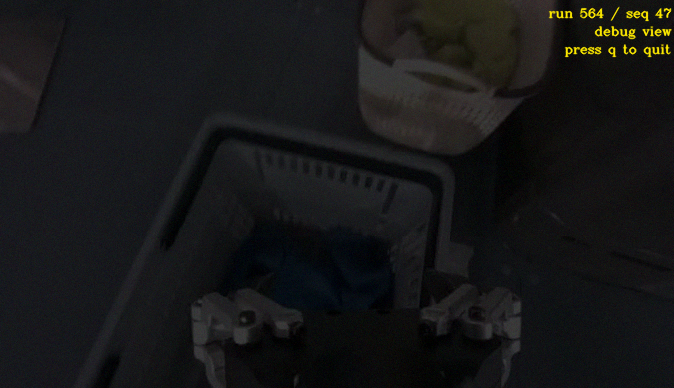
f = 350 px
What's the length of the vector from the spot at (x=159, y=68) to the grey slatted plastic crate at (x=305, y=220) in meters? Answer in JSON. {"value_m": 0.520}
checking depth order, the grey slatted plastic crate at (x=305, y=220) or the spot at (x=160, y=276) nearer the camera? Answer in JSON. {"value": "spot at (x=160, y=276)"}
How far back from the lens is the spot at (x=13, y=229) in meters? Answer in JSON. {"value_m": 0.599}
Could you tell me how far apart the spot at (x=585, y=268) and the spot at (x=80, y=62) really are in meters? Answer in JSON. {"value_m": 1.087}
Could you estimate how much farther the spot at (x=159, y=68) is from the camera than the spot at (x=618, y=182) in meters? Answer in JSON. {"value_m": 0.385}
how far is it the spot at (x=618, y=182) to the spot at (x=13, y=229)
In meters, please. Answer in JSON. {"value_m": 0.906}
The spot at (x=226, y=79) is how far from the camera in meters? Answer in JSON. {"value_m": 0.763}
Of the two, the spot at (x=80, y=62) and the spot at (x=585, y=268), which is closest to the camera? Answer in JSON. {"value": "spot at (x=585, y=268)"}
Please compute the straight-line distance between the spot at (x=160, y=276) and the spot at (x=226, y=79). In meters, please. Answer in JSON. {"value_m": 0.530}
